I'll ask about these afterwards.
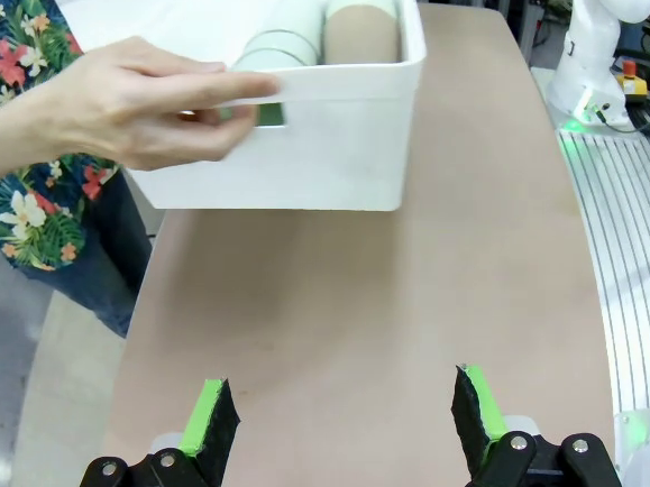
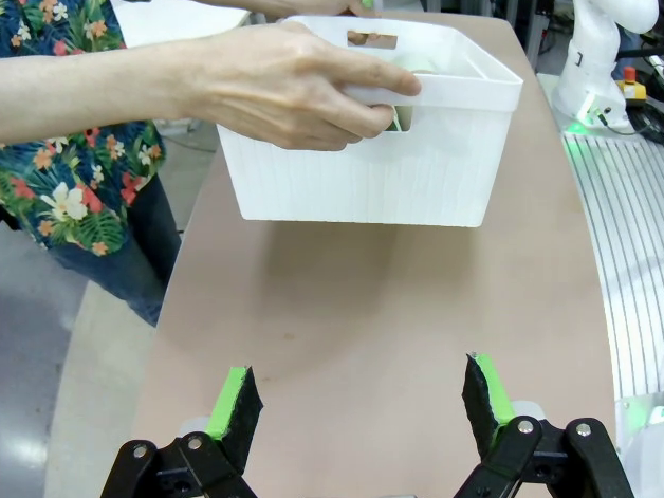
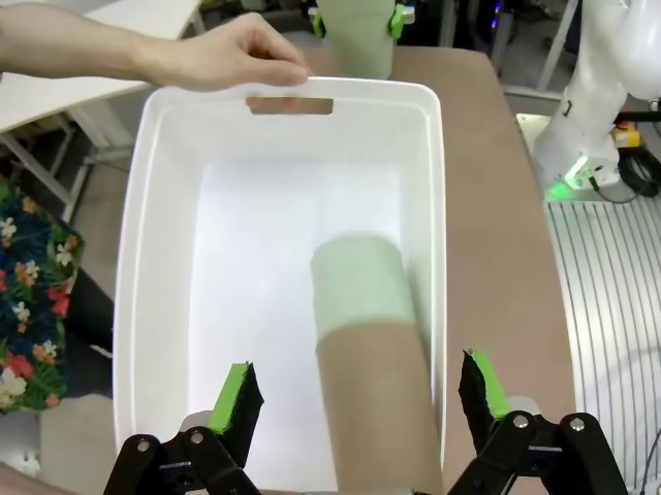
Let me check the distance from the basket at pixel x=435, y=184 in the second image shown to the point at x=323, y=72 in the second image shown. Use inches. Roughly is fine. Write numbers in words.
six inches
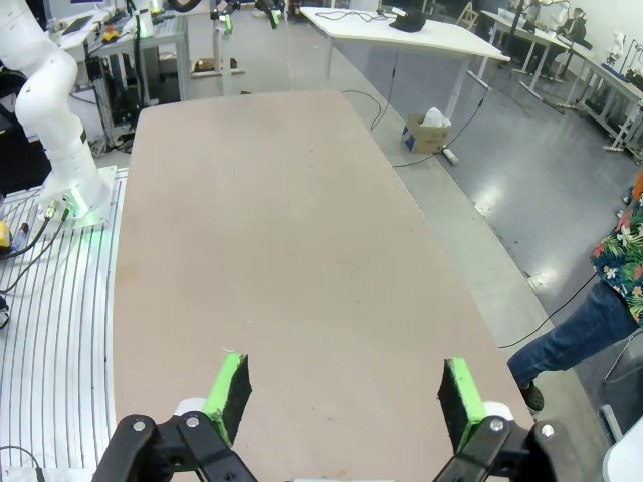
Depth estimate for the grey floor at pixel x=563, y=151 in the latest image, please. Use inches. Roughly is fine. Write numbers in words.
one hundred seventeen inches
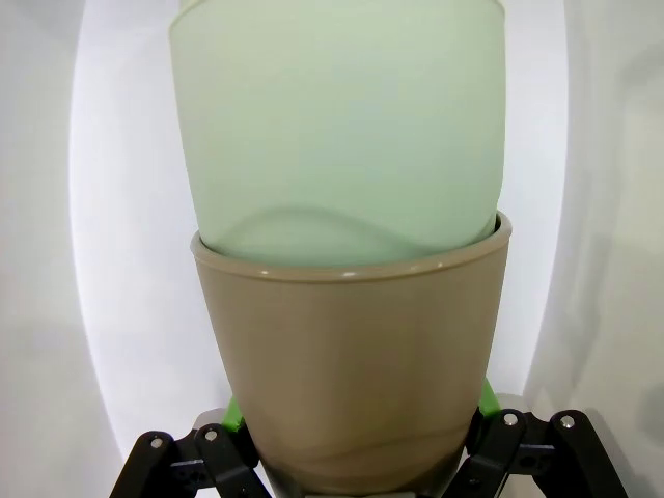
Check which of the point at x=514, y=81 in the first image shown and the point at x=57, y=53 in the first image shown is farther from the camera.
the point at x=514, y=81 in the first image shown
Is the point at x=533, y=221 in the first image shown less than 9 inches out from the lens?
no
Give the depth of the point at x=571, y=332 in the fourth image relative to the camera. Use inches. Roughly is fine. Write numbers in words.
thirty-seven inches
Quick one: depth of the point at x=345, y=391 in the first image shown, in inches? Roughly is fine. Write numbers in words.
sixteen inches
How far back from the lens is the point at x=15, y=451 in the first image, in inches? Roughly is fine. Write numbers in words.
forty-eight inches
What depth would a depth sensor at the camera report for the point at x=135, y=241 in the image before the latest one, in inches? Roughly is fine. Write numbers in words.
twenty-four inches
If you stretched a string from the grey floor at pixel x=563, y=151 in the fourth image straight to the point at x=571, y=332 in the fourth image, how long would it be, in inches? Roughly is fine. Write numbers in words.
one hundred fifteen inches
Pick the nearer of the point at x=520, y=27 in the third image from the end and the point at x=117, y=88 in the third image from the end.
the point at x=117, y=88 in the third image from the end
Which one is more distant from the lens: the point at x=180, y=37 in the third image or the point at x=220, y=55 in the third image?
the point at x=180, y=37 in the third image
